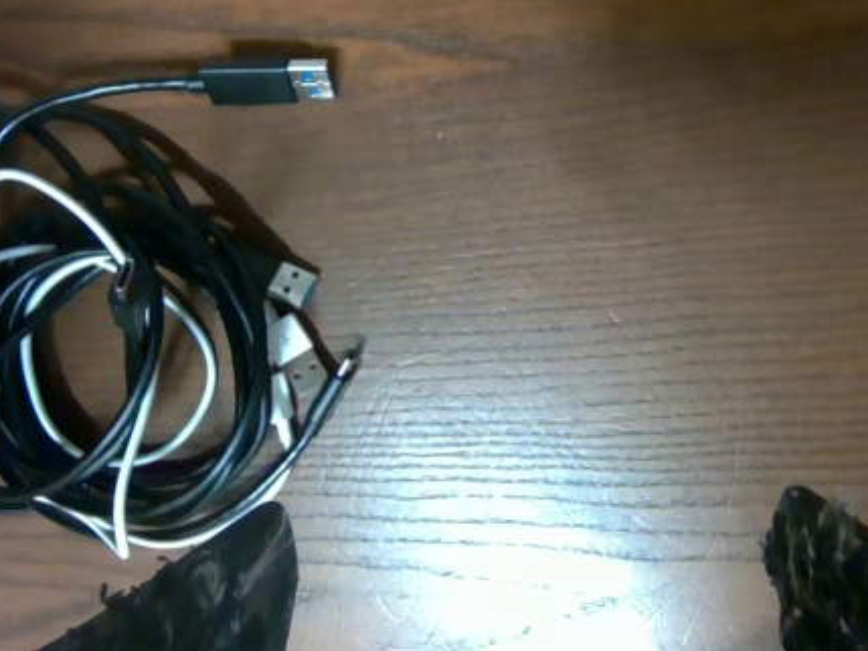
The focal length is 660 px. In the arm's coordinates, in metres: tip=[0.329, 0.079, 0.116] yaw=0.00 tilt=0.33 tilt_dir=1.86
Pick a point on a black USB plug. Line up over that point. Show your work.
Black USB plug: at (249, 79)
Spot straight below the gripper: (554, 387)
Offset right in the image ≈ -0.097 m
Offset up in the image ≈ 0.099 m
Image right, in the arm's axes = (cos(yaw), sin(yaw)) = (cos(0.00), sin(0.00)) = (1.000, 0.000)
Image up, in the arm's axes = (-sin(yaw), cos(yaw)) = (0.000, 1.000)
Move = offset right × image right + offset up × image up = -0.097 × (1.000, 0.000) + 0.099 × (0.000, 1.000) = (-0.097, 0.099) m
Target = tip + move = (0.329, 0.079) + (-0.097, 0.099) = (0.232, 0.178) m
Distance to move = √((-0.097)² + 0.099²) = 0.139 m
Lined up before the move (within 0.02 m)? 0.139 ≥ 0.02, so no
